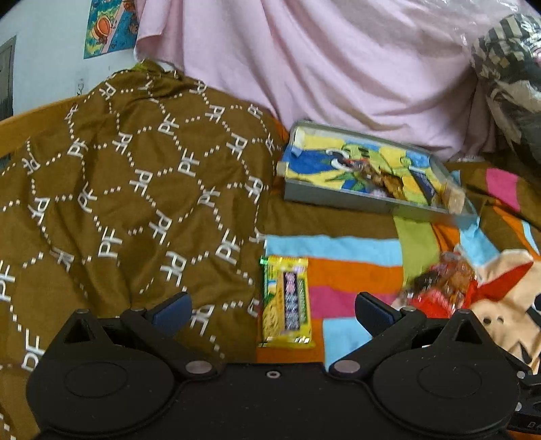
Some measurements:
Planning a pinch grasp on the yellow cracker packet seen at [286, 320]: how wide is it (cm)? approximately 5.1 cm
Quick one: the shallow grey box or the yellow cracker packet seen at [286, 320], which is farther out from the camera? the shallow grey box
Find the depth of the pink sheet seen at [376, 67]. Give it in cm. approximately 45.1 cm
